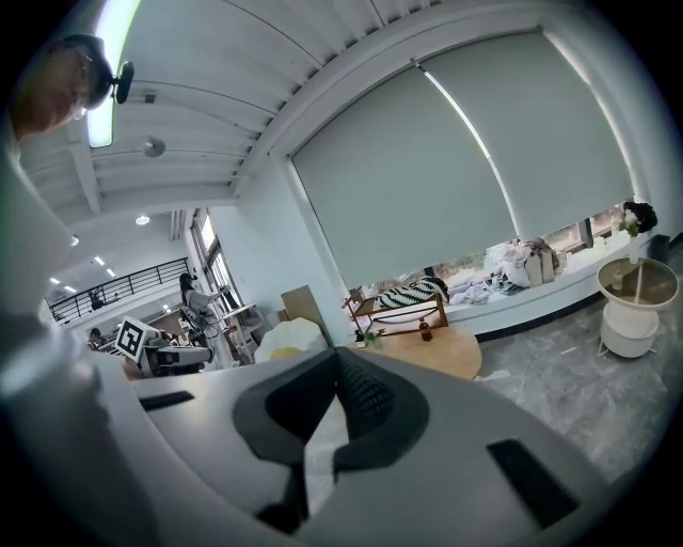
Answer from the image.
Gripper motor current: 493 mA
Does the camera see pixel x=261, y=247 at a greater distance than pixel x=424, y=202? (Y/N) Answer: Y
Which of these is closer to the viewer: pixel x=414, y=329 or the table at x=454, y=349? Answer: table at x=454, y=349
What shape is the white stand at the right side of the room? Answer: It has a round top above a white, drum-shaped base.
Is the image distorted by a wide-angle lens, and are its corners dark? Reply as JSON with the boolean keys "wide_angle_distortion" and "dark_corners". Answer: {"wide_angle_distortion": true, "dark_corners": true}
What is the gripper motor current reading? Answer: The gripper motor current is 493 mA.
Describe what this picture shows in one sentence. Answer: A fisheye view from a gripper shows its dark fingers in front, a bright room with large window blinds, some furniture, and a person wearing glasses at the upper left.
